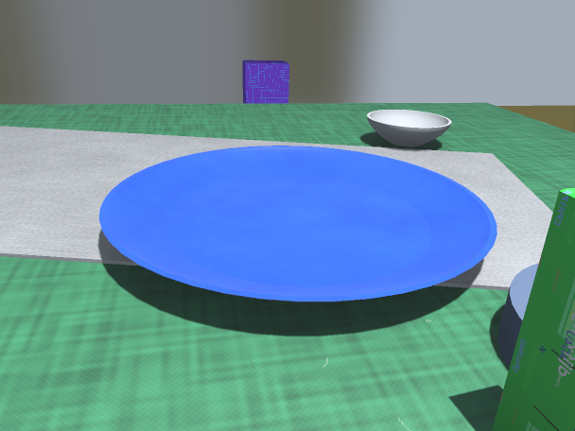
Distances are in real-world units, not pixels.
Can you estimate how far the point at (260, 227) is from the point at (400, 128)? Approximately 23 cm.
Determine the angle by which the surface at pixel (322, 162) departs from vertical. Approximately 66°.
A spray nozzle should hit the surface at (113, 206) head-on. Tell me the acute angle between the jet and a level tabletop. Approximately 56°.
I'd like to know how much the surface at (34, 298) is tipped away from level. Approximately 0°.
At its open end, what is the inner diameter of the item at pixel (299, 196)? Approximately 23 cm.
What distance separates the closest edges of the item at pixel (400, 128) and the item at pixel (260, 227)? Approximately 9 cm.
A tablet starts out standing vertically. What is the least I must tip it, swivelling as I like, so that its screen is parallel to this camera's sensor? Approximately 24°.
